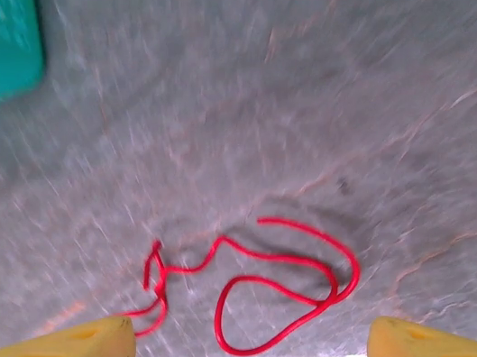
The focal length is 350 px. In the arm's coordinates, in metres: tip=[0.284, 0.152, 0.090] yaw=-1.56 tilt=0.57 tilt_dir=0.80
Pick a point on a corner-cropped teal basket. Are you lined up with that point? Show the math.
Corner-cropped teal basket: at (0, 59)
Where the gripper would land: (318, 268)
Error right in the picture ~ -0.164 m
Error up in the picture ~ 0.105 m
Picture right, in the arm's axes = (cos(yaw), sin(yaw)) = (cos(-1.56), sin(-1.56)) = (0.011, -1.000)
Picture up, in the arm's axes = (-sin(yaw), cos(yaw)) = (1.000, 0.011)
Move = error right * picture right + error up * picture up = -0.164 * (0.011, -1.000) + 0.105 * (1.000, 0.011) = (0.103, 0.165) m
Target = tip + move = (0.284, 0.152) + (0.103, 0.165) = (0.387, 0.317) m
Length of the move = sqrt(0.103**2 + 0.165**2) = 0.195 m
Lined up (within 0.02 m)? 0.195 >= 0.02, so no
